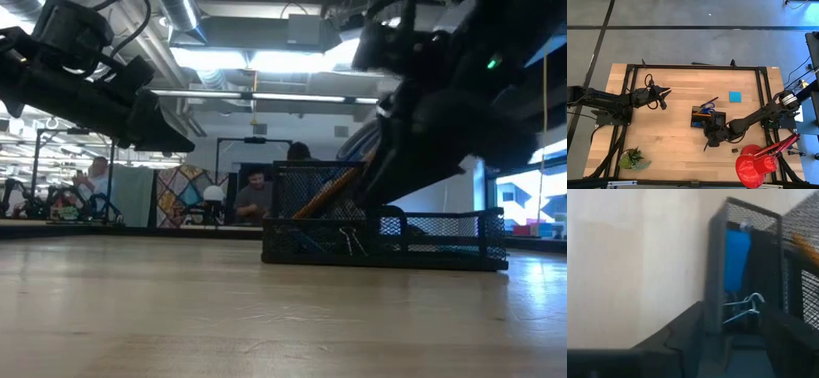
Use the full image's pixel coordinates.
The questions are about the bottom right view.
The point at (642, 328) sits 14.9 centimeters from the camera.
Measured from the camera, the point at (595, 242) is 15.4 centimeters away.
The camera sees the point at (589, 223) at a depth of 15.6 centimeters.
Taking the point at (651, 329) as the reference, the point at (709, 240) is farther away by 2.6 centimeters.
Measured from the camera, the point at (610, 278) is 15.1 centimeters away.
